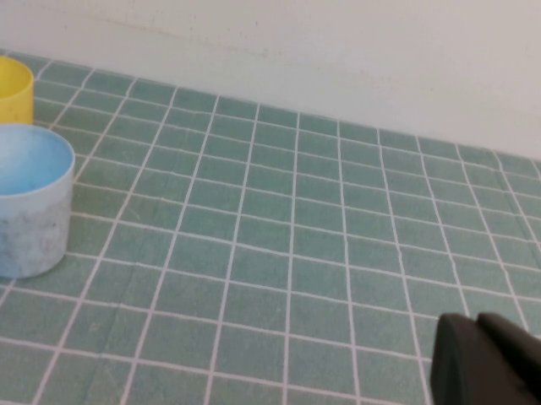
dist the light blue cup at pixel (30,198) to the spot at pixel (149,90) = 31.4 cm
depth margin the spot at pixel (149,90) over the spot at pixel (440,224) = 7.9 cm
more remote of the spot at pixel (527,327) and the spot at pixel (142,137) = the spot at pixel (142,137)
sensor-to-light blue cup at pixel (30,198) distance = 31.1 cm
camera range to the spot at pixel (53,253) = 36.7 cm
